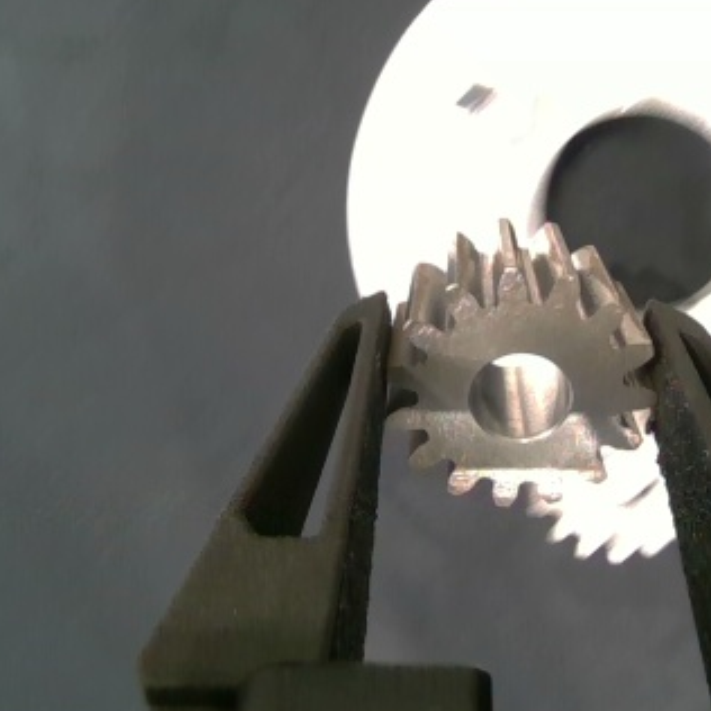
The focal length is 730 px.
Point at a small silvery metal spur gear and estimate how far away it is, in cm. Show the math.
Position in the image: (516, 390)
Endpoints: (390, 363), (644, 363)
Span in pixels = 644 - 390 = 254 px
Real span ≈ 3.7 cm
Depth = focal length × real span / span in pixels = 730 × 3.7 / 254 = 10.6 cm
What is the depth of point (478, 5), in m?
0.161
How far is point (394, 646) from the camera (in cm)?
22.7
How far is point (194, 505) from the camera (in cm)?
21.7
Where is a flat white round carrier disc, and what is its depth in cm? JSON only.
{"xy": [433, 142], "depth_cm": 17.2}
